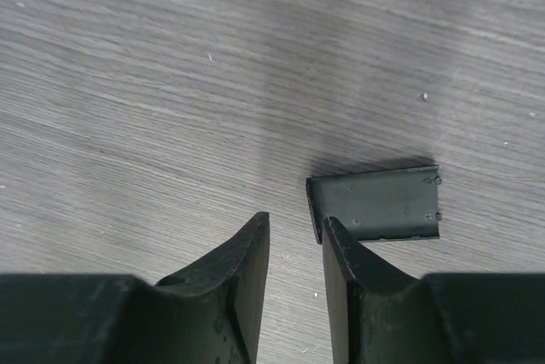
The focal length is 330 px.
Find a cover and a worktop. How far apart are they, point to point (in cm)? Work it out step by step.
Cover: at (376, 205), depth ≈ 16.5 cm
Worktop: at (130, 114), depth ≈ 16.7 cm
Offset across the image ≈ 13.4 cm
Depth offset = 16.7 - 16.5 = 0.2 cm
Total distance = √(offset across the image² + depth offset²) = √(13.4² + 0.2²) = 13.4 cm
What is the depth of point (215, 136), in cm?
16.5
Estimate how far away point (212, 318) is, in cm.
5.3
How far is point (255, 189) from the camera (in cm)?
17.5
